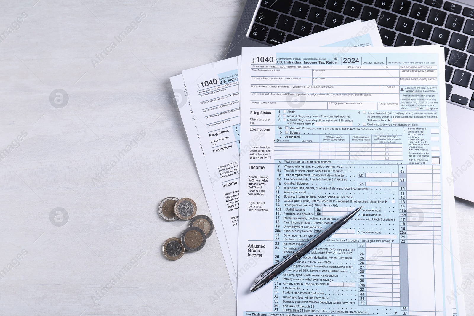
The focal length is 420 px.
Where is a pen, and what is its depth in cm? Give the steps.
Pixel: (300, 252)
Opposite edges: (250, 290), (361, 207)
Size in the image = sqrt((361 - 250)^2 + (290 - 207)^2) = 139 px
True size: about 14.2 cm
Depth = focal length * true size / size in the image = 420 * 14.2 / 139 = 42.9 cm
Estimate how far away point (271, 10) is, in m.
0.44
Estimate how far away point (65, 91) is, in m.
0.47
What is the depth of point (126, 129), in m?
0.46
